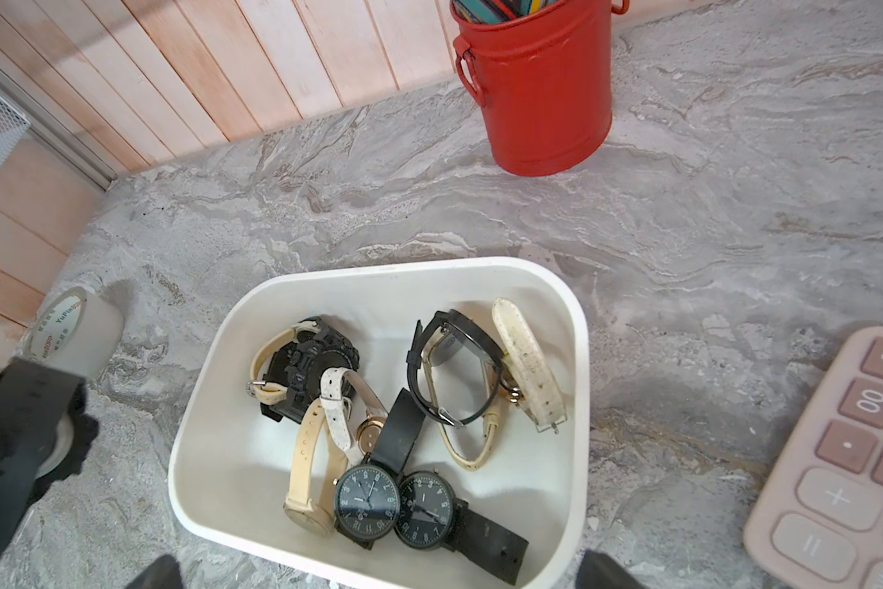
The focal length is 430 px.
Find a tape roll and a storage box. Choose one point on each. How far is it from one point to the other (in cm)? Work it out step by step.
Tape roll: pixel (74, 333), depth: about 46.5 cm
Storage box: pixel (228, 475), depth: about 30.5 cm
Gap in the image plane: about 24.3 cm
Depth gap = 46.5 - 30.5 = 16.0 cm
Distance = sqrt(gap in the image plane^2 + depth gap^2) = sqrt(24.3^2 + 16.0^2) = 29.1 cm
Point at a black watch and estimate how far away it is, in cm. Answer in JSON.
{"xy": [438, 523], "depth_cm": 24.4}
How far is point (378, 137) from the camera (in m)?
0.46
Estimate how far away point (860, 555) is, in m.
0.17
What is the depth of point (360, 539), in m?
0.25
